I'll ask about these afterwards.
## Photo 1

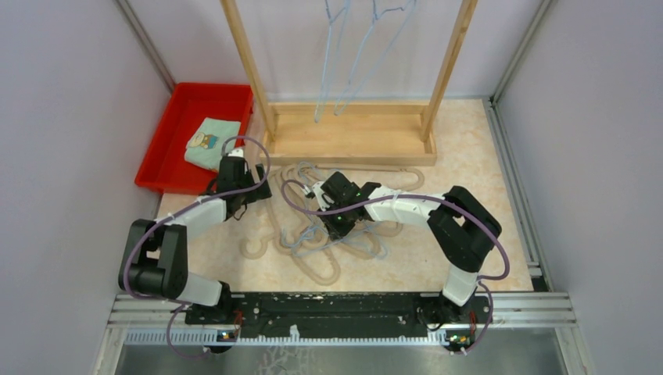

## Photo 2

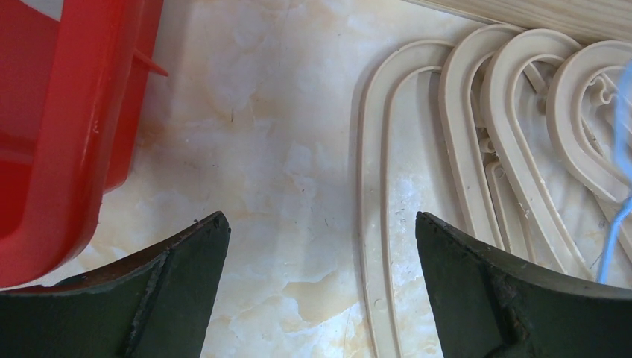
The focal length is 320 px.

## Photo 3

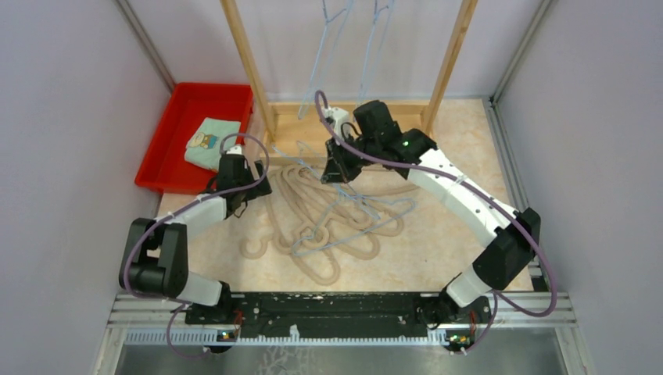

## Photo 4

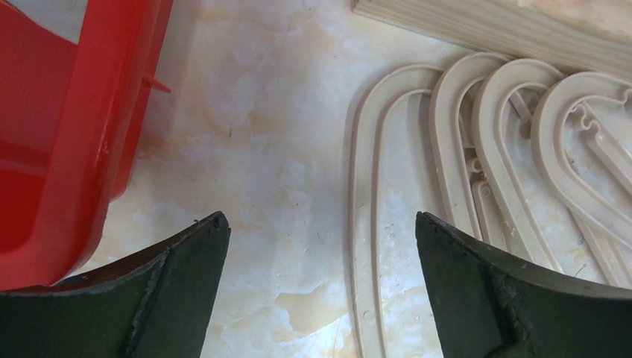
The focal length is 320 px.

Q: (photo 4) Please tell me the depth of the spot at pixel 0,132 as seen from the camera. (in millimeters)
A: 151 mm
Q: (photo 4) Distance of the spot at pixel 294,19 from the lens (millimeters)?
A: 170 mm
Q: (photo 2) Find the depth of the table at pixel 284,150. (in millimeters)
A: 169 mm
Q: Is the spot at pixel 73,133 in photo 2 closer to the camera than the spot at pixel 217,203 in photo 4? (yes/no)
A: Yes
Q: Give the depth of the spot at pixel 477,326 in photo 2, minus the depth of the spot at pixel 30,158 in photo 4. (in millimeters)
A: -63 mm
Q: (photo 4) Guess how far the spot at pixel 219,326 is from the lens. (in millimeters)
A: 179 mm
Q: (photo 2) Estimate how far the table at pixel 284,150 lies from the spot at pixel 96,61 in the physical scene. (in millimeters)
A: 97 mm
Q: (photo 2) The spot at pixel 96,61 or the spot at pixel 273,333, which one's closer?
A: The spot at pixel 96,61
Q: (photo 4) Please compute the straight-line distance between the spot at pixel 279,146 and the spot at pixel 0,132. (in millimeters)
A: 131 mm
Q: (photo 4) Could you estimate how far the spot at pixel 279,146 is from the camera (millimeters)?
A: 175 mm
